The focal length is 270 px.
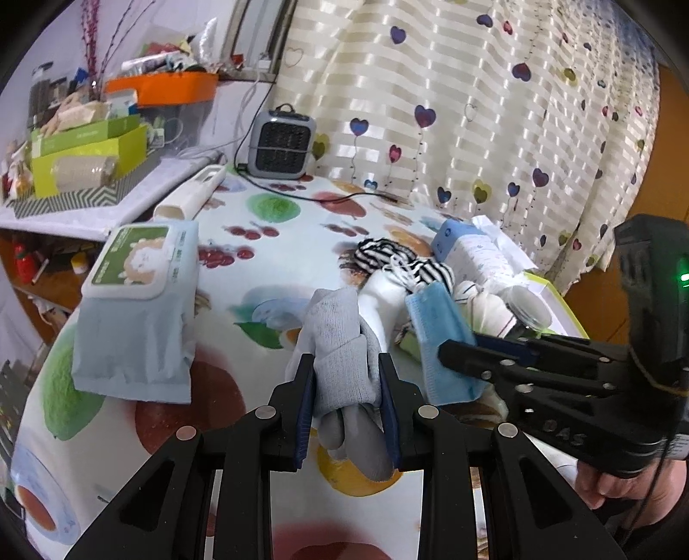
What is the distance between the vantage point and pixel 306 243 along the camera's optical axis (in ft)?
1.068

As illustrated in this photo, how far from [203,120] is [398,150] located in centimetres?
54.5

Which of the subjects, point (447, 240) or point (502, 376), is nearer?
point (502, 376)

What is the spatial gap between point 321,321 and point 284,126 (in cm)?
42.8

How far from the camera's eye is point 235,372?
0.583 ft

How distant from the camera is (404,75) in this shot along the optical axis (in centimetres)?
47.4

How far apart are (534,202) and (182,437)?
103.3 cm

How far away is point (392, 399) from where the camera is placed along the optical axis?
85 mm

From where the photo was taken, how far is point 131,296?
120mm

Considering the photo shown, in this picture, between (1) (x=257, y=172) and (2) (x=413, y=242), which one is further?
(1) (x=257, y=172)

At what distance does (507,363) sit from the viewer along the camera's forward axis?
0.121 m

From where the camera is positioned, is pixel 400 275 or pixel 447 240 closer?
pixel 400 275

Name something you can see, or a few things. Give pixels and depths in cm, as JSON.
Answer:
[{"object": "worktop", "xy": [280, 216], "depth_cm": 36.3}, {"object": "grey sock", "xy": [340, 345], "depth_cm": 10.9}, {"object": "soft rectangular wipes pack", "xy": [134, 310], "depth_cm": 12.0}]

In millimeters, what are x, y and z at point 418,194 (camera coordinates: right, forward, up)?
(219, 723, 289)

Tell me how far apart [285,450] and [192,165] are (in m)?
0.597

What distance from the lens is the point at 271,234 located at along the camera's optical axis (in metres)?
0.321

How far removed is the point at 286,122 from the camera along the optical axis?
0.392 m

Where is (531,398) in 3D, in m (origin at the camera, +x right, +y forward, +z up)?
(0.083, 0.089, -0.047)
